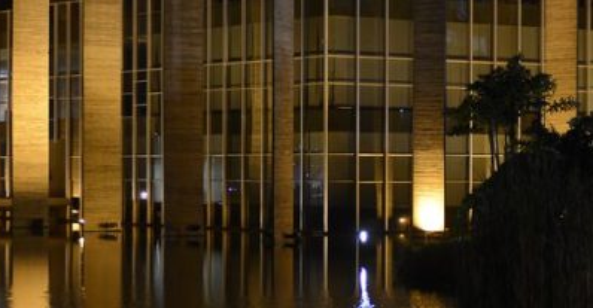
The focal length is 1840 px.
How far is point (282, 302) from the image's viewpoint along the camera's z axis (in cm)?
2162

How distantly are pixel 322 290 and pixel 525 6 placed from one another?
28.5 meters

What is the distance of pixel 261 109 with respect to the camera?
5035 cm

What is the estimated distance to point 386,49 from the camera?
4888cm

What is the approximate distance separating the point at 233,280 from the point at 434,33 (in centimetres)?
1394

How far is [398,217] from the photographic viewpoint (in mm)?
49010

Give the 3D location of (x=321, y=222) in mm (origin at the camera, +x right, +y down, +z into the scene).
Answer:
(654, 1822, 49025)

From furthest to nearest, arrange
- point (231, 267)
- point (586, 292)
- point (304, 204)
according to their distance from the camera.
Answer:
point (304, 204) → point (231, 267) → point (586, 292)

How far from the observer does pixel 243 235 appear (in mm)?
48094

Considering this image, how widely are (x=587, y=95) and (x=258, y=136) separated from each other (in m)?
9.60

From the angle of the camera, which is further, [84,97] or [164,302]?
[84,97]

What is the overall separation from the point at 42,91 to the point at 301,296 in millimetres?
25596

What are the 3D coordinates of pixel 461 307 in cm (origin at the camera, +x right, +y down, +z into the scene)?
(149, 138, 1660)

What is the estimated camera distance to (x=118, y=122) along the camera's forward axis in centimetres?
4505

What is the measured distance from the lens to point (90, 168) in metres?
45.4

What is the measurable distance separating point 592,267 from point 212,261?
17843mm

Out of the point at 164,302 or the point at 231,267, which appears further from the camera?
the point at 231,267

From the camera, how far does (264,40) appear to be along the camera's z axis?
50.3m

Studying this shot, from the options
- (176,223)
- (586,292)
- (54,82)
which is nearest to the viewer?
(586,292)

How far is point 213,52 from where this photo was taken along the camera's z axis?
5234 cm

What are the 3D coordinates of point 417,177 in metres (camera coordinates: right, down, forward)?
(2.62, 0.52, 39.86)

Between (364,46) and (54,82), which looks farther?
(54,82)

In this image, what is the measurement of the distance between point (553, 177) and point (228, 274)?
1304cm
